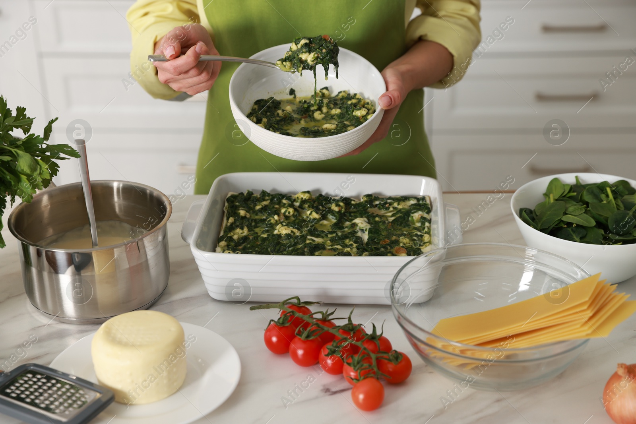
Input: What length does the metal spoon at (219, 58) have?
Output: Tip to tip, the metal spoon at (219, 58) measures about 7.3 in.
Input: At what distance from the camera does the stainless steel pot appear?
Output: The scene depth at the stainless steel pot is 39.6 in.
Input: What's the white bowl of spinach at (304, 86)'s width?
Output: The width of the white bowl of spinach at (304, 86) is 8.5 in.
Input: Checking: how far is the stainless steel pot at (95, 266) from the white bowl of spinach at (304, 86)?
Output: Measured point to point, the stainless steel pot at (95, 266) and the white bowl of spinach at (304, 86) are 17.7 in apart.
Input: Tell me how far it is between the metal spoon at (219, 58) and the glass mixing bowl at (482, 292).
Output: The direct distance between the metal spoon at (219, 58) and the glass mixing bowl at (482, 292) works out to 17.5 in.
